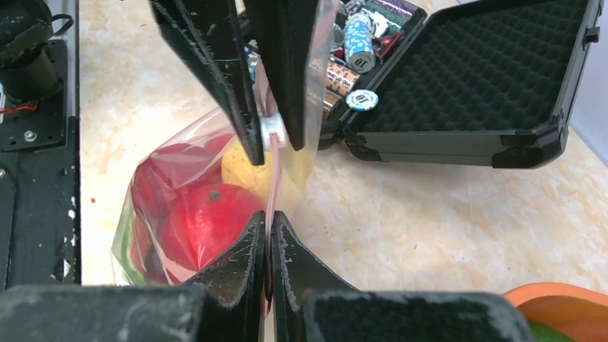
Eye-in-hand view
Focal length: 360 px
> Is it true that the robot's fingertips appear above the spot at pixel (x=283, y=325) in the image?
yes
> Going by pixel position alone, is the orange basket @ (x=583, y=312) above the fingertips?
no
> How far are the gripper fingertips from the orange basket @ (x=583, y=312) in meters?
approx. 0.230 meters
